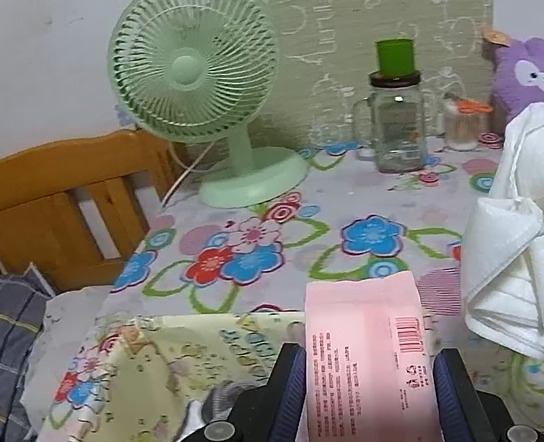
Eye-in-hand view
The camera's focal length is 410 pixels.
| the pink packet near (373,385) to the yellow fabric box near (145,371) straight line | 19.6 centimeters. |
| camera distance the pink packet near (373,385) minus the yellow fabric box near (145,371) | -14.7 centimeters. |
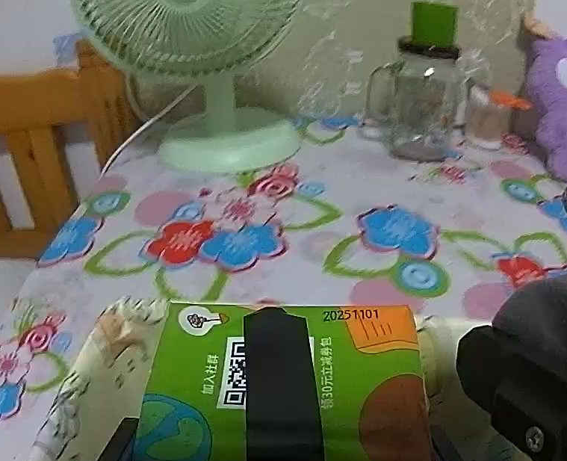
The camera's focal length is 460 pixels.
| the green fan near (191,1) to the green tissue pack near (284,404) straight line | 35.7 centimeters. |
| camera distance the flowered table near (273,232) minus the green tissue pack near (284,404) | 29.8 centimeters. |
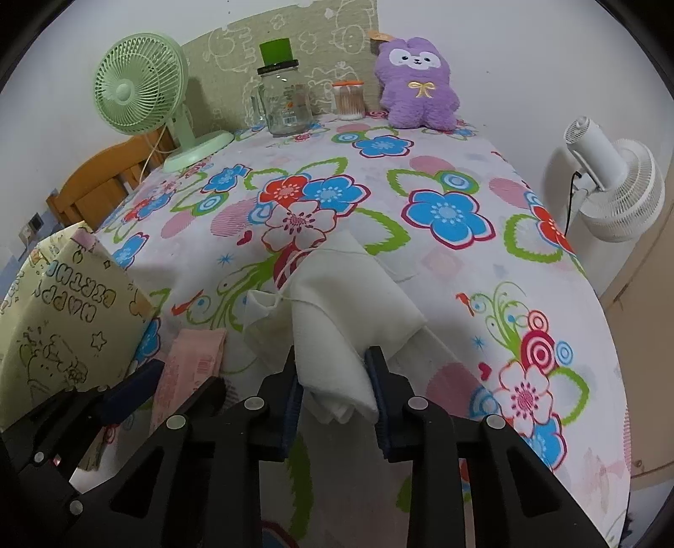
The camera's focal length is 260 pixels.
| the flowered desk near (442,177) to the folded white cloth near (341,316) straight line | 21.8 centimeters. |
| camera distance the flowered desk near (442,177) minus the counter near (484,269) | 8.2 centimeters. |
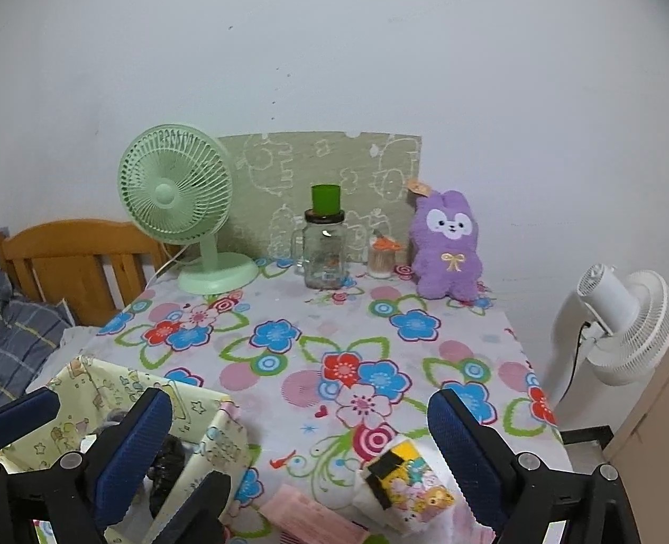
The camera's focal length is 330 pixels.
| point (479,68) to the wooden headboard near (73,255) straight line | 116.5 centimeters. |
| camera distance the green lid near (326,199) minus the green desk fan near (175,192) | 9.2 centimeters. |
